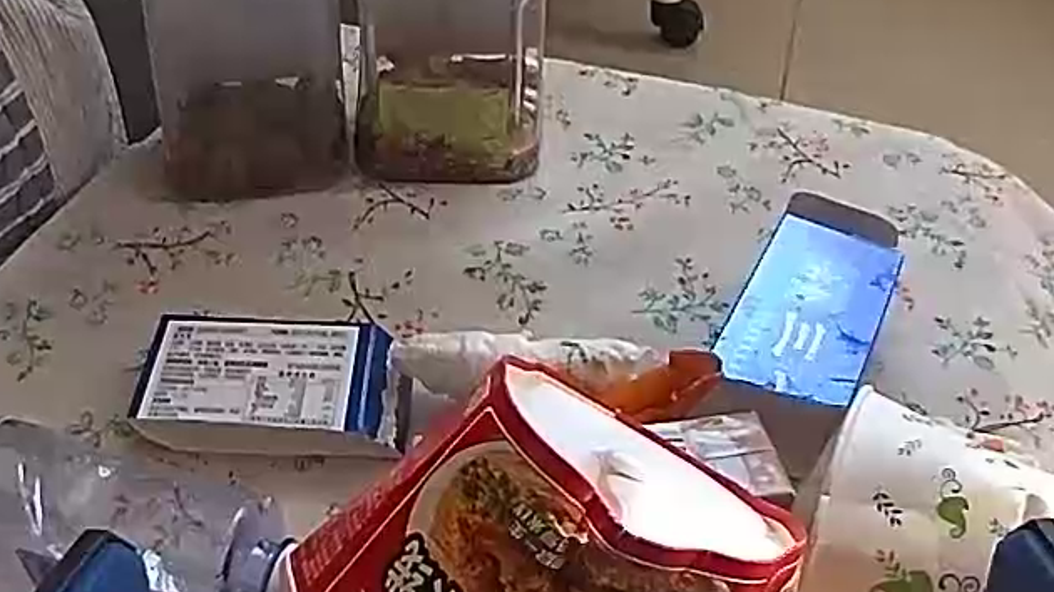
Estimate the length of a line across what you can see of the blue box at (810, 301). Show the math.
Real size ~ 5.5 cm
Edges: (748, 278), (880, 327)
Size in pixels = sqrt((880 - 748)**2 + (327 - 278)**2) = 141 px
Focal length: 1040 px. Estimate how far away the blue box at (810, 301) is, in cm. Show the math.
Distance from the camera = focal length * real size / size in pixels = 1040 * 5.5 / 141 = 40.6 cm
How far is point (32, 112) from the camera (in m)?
0.439
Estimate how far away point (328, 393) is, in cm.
36.7
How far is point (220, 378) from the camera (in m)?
0.368
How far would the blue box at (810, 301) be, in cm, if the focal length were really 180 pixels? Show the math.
Distance from the camera = focal length * real size / size in pixels = 180 * 5.5 / 141 = 7.0 cm
